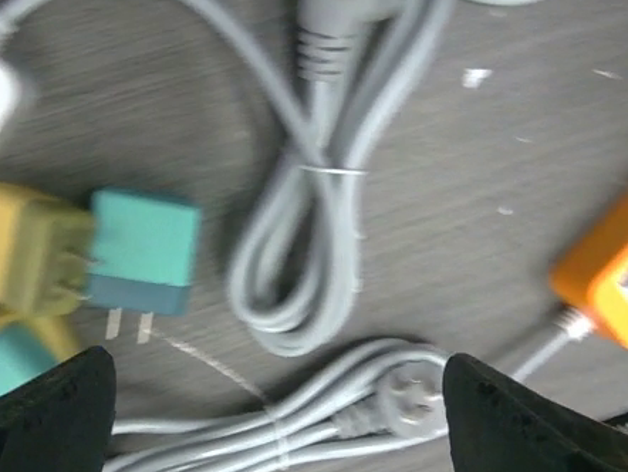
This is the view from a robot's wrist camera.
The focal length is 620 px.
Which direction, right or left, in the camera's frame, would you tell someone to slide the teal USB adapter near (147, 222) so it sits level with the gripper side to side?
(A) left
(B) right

(B) right

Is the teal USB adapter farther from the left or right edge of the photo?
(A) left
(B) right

(B) right

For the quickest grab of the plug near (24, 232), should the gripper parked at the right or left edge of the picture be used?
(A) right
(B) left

(B) left

